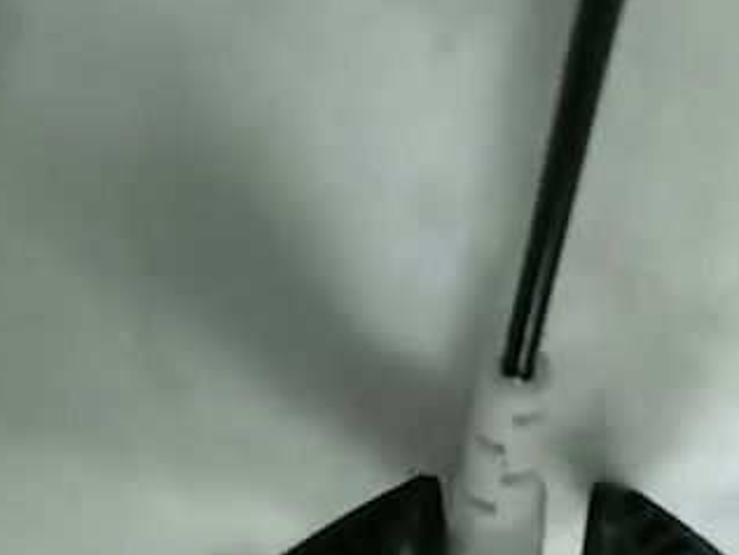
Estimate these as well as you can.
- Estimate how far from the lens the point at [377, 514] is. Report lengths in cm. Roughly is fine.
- 12 cm
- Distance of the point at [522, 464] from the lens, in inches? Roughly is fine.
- 4 in
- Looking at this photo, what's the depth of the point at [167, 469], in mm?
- 127 mm
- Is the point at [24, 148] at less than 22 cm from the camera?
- Yes
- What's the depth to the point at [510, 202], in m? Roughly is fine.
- 0.10 m
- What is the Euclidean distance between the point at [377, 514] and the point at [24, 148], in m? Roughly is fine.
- 0.05 m
